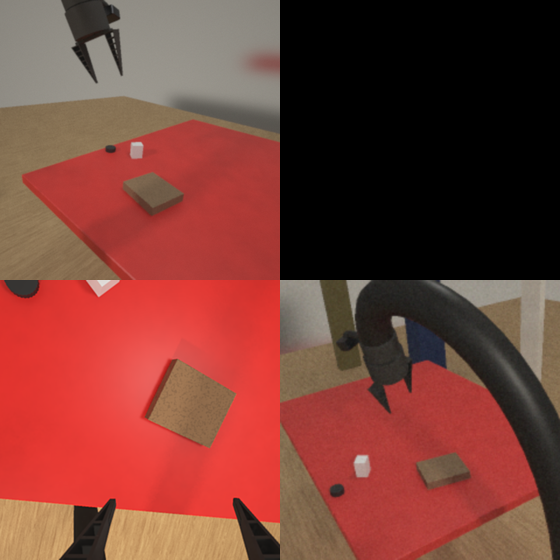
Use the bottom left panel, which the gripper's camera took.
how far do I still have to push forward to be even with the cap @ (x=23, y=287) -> That'd be 24.9cm.
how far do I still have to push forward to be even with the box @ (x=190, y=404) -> That'd be 28.9cm.
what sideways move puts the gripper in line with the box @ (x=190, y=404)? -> Around 3.0cm right.
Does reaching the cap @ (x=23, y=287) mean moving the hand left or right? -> Left, judging by the image.
